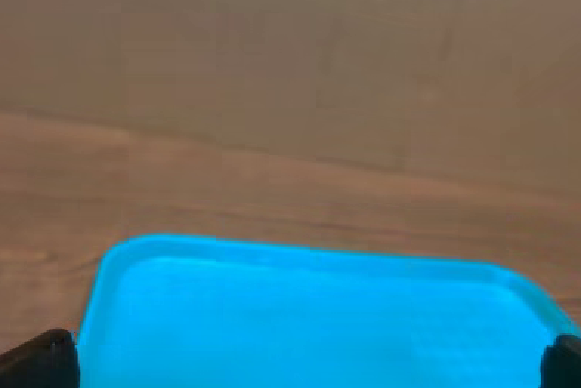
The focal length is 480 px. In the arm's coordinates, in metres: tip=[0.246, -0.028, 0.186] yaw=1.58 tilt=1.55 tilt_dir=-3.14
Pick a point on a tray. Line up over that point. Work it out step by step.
Tray: at (262, 347)
Where the gripper would land: below the picture
Offset right in the picture ≈ 0.015 m
Offset up in the picture ≈ 0.185 m
Picture right, in the arm's axes = (cos(yaw), sin(yaw)) = (cos(1.58), sin(1.58)) = (-0.009, 1.000)
Picture up, in the arm's axes = (-sin(yaw), cos(yaw)) = (-1.000, -0.009)
Move = offset right × picture right + offset up × picture up = 0.015 × (-0.009, 1.000) + 0.185 × (-1.000, -0.009) = (-0.185, 0.013) m
Goal = tip + move = (0.246, -0.028) + (-0.185, 0.013) = (0.061, -0.015) m
Distance to move = √((-0.185)² + 0.013²) = 0.185 m
Lined up already (within 0.02 m)? 0.185 ≥ 0.02, so no
